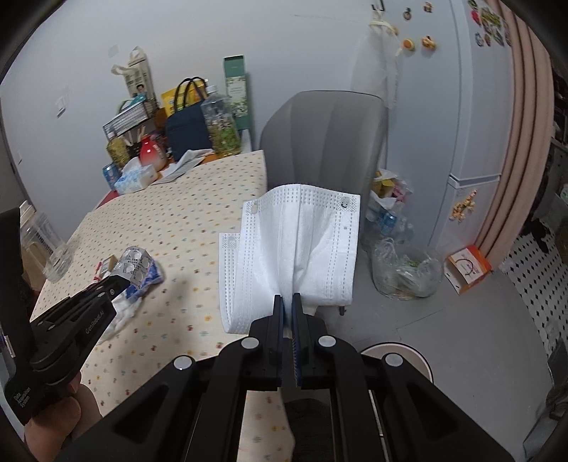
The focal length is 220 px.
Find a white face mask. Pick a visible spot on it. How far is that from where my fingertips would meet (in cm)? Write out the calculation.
Where the fingertips would meet: pixel (285, 304), depth ≈ 12.9 cm
White face mask: pixel (296, 241), depth ≈ 12.7 cm
Ahead = object depth - fingertip depth = 12.7 - 12.9 = -0.2 cm
Right of the fingertips ≈ 0.7 cm
Down from the fingertips ≈ -3.8 cm
Straight-line distance = √(ahead² + right² + down²) = √((-0.2)² + 0.7² + (-3.8)²) = 3.9 cm
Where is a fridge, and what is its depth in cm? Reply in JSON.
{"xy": [450, 117], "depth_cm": 53.4}
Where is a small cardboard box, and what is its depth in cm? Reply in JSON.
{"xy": [466, 268], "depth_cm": 86.1}
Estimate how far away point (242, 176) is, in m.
0.490
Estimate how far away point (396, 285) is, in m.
0.921
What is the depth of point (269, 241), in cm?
13.7
